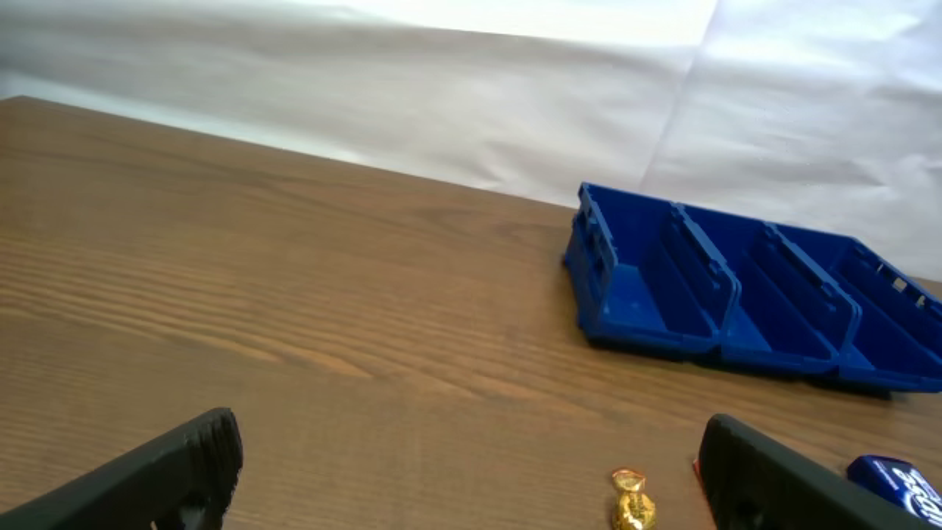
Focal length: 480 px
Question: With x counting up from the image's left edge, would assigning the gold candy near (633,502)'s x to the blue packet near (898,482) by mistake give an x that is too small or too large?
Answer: Too small.

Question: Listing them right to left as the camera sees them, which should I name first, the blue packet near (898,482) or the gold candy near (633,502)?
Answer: The blue packet.

